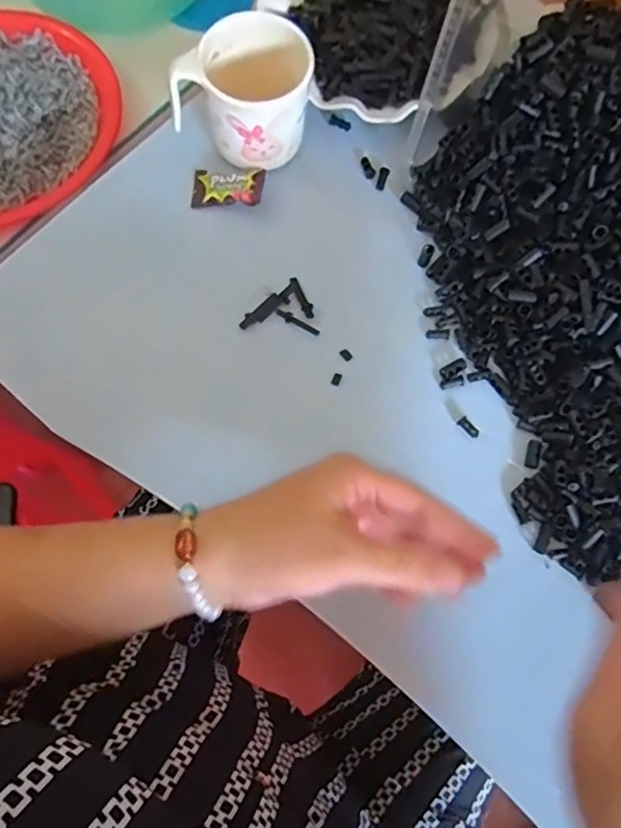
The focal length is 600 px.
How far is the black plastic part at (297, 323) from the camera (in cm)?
42.8
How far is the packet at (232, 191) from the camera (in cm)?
44.4
